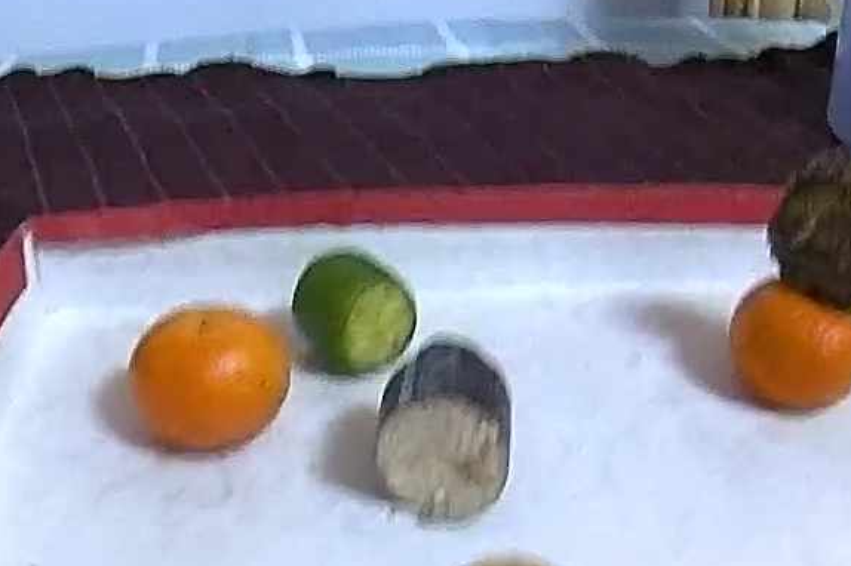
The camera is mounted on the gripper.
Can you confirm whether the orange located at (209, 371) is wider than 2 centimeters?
Yep
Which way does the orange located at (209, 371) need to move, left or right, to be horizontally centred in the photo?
right
